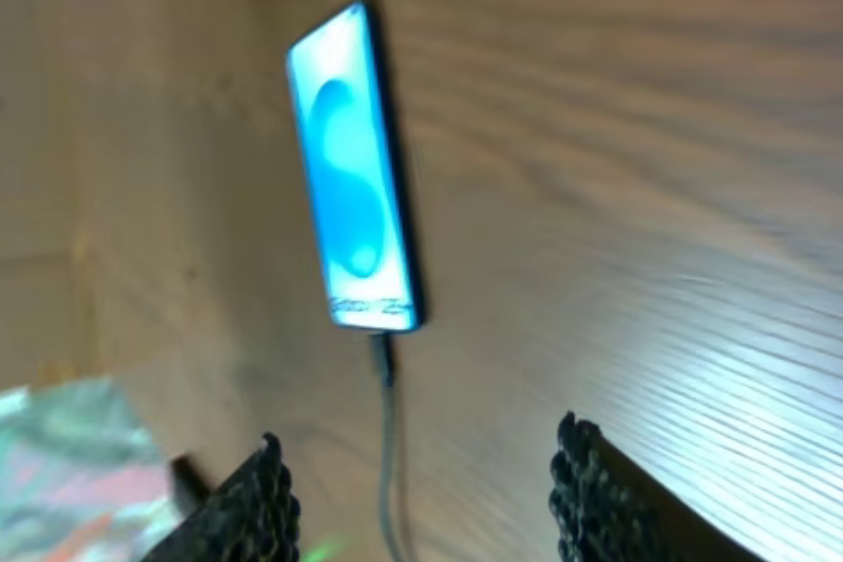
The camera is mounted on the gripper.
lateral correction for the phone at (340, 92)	left
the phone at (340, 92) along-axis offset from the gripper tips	22 centimeters
